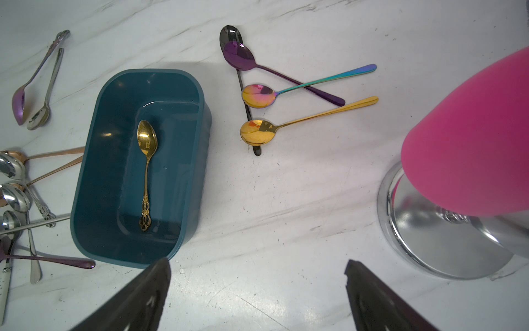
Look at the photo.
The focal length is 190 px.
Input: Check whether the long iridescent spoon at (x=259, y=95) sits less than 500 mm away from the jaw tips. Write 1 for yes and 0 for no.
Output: 1
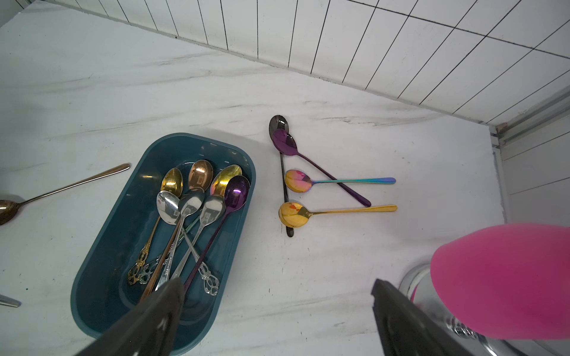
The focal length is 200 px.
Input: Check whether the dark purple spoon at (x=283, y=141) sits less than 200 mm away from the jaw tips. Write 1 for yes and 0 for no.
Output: 0
